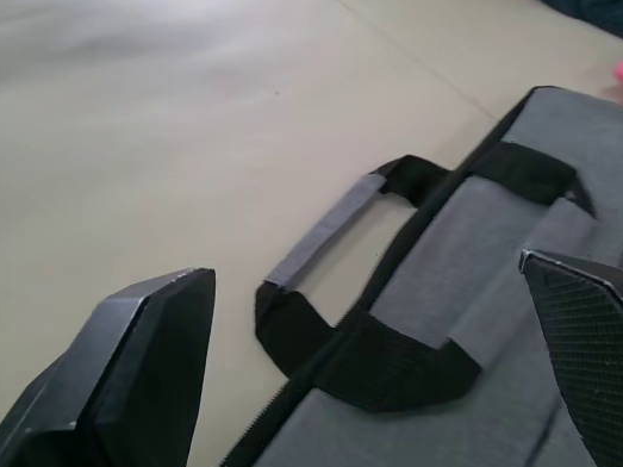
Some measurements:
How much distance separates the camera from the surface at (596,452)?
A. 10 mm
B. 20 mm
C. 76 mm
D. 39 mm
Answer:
C
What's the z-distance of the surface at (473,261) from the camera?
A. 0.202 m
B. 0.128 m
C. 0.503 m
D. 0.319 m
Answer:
A
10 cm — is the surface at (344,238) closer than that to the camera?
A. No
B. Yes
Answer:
A
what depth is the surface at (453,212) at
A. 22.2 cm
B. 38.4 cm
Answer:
A
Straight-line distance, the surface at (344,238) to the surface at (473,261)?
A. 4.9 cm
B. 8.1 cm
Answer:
B
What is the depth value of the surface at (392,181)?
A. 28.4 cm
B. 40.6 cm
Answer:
A
